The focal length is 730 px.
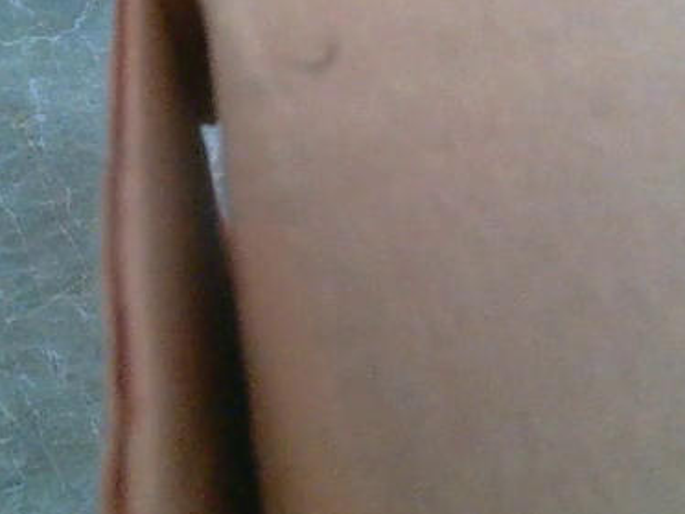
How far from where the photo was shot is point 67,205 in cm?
16.5

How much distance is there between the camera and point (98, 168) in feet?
0.558

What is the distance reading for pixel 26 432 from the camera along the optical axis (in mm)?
162

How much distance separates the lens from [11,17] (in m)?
0.153

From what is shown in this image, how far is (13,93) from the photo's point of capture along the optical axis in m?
0.155

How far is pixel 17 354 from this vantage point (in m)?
0.159

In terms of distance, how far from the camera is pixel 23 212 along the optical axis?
0.158m

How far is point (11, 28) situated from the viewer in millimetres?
154
